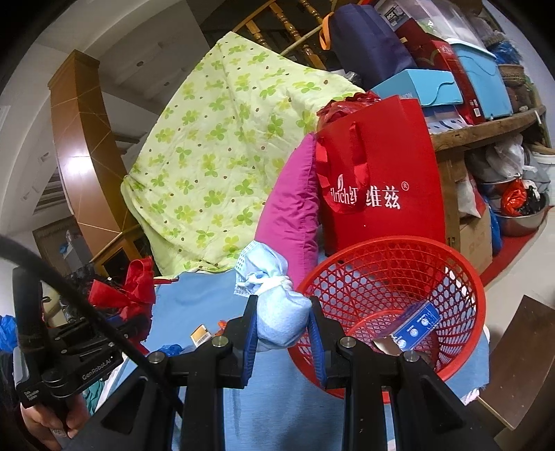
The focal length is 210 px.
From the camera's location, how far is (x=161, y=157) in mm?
1099

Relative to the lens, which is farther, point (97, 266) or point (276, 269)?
point (97, 266)

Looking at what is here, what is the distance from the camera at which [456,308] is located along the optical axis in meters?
0.20

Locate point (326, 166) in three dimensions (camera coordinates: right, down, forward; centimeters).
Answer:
(10.0, -17.1, 44.0)

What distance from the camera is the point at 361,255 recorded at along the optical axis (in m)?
0.32

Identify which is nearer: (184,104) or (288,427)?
(288,427)

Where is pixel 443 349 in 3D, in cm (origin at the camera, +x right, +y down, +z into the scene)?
(22.3, 14.4, 20.1)

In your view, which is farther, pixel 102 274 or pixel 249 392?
pixel 102 274

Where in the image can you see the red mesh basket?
(389, 298)

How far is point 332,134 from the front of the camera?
37.7 centimetres

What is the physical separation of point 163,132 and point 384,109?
1325mm

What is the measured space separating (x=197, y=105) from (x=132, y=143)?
133.85 inches

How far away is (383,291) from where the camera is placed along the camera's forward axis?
0.33m

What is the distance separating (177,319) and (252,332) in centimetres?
74.8

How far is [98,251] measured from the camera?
3.363 ft

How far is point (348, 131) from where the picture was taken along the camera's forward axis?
0.32 metres

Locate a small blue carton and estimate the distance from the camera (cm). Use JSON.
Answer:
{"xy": [415, 324], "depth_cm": 23.6}

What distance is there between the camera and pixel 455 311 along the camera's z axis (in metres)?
0.20

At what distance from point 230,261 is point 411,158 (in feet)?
3.10
